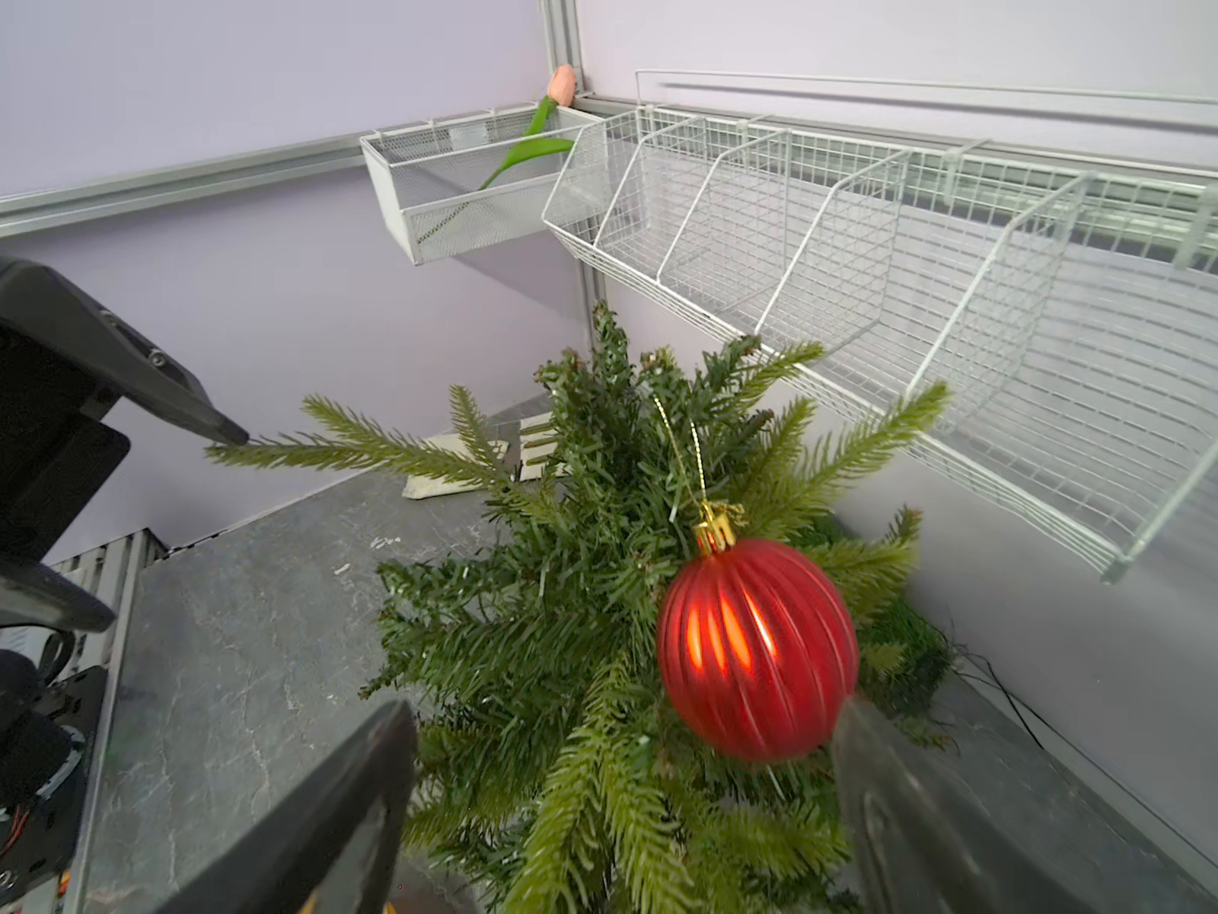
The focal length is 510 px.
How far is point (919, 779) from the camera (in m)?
0.07
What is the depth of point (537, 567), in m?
0.20
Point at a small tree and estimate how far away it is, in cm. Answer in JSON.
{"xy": [578, 801], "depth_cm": 17.8}
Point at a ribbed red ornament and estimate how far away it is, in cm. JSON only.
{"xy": [755, 630], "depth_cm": 13.1}
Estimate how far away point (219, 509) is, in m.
0.72
